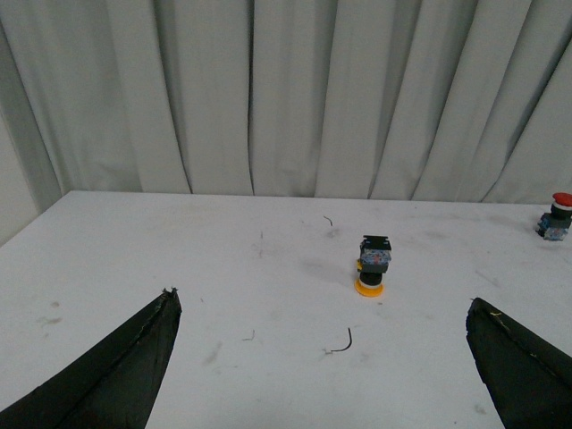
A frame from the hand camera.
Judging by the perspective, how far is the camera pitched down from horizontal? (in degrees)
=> 31 degrees
